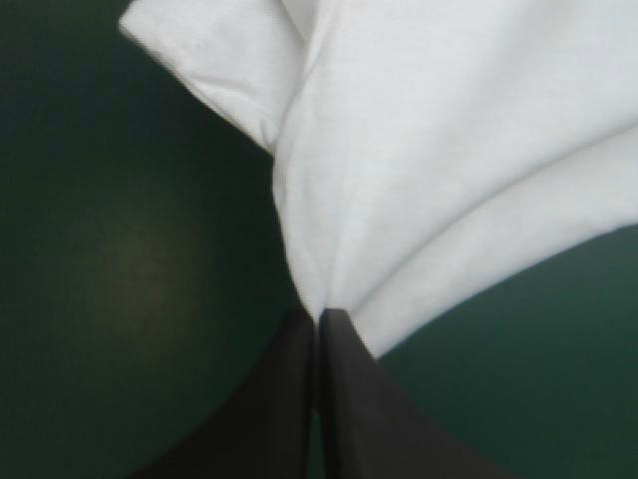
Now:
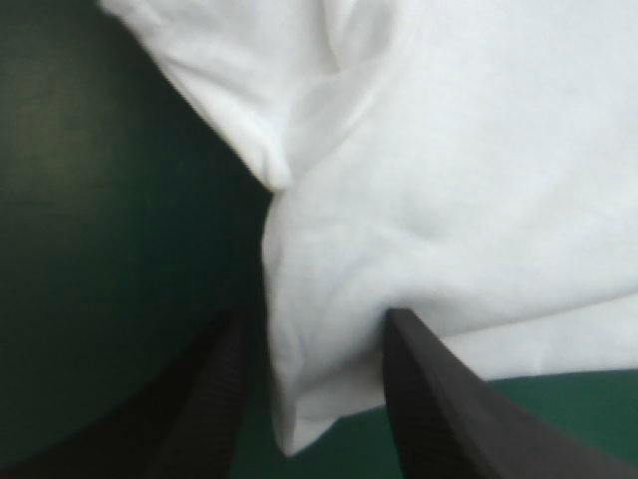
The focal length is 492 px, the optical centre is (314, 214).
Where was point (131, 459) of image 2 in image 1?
on the gripper
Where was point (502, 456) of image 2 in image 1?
on the gripper
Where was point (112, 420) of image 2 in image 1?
on the gripper
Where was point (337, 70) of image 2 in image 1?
out of view
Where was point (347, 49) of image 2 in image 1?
out of view
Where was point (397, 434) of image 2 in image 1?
on the gripper
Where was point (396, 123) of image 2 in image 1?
out of view
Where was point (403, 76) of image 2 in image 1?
out of view
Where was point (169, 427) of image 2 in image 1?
on the gripper
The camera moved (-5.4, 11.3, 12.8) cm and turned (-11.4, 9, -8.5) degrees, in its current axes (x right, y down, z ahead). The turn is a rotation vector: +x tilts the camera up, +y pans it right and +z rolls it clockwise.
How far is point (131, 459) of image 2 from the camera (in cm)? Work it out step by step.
Match in image 1: it moves with the camera, so can't triangulate
Depth ≈ 6.2 cm
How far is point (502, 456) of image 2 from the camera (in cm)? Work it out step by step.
Match in image 1: it moves with the camera, so can't triangulate
Depth ≈ 6.3 cm
